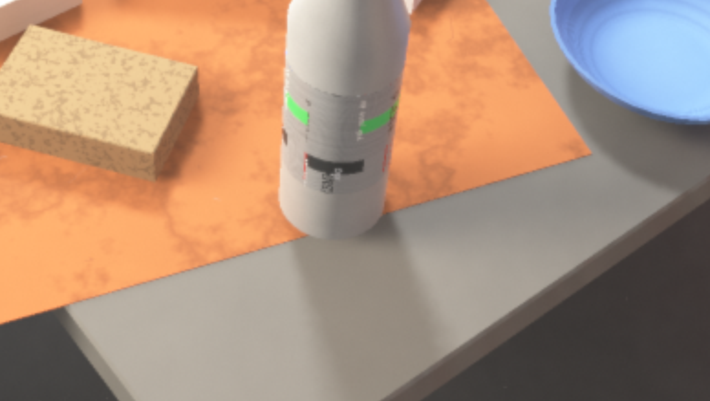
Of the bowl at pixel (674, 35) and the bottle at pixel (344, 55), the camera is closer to the bottle.
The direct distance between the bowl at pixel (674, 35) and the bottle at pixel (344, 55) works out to 12.5in.
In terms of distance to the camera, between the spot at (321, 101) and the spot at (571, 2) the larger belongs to the spot at (571, 2).
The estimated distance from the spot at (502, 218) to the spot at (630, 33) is 7.2in.
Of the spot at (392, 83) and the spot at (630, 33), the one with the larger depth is the spot at (630, 33).
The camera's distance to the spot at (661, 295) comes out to 60.2in.
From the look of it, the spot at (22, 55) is 28.7in from the camera.
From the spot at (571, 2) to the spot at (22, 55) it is 13.5in.
